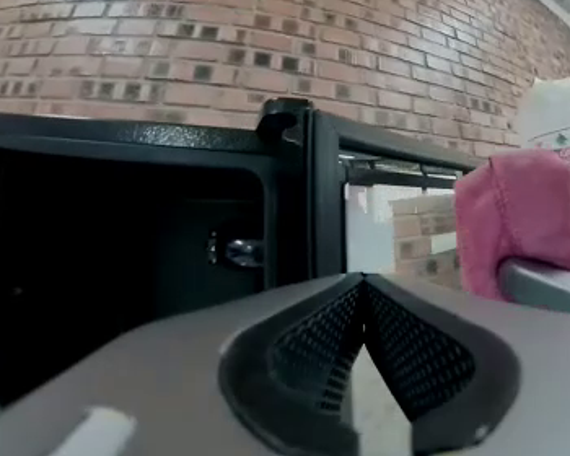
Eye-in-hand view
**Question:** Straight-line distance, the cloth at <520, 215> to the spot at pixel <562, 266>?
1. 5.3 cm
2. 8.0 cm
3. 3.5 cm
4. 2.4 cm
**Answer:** 3. 3.5 cm

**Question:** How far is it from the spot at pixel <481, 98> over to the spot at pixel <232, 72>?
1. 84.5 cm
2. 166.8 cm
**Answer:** 1. 84.5 cm

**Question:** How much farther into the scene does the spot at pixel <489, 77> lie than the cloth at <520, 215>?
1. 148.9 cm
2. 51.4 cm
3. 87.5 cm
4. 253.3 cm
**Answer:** 2. 51.4 cm

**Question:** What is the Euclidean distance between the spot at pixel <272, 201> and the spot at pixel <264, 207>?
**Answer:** 0.9 cm

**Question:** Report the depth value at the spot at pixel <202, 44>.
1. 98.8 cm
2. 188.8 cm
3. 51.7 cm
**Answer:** 3. 51.7 cm

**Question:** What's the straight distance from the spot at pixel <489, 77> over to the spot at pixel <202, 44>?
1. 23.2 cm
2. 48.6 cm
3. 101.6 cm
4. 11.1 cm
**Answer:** 3. 101.6 cm

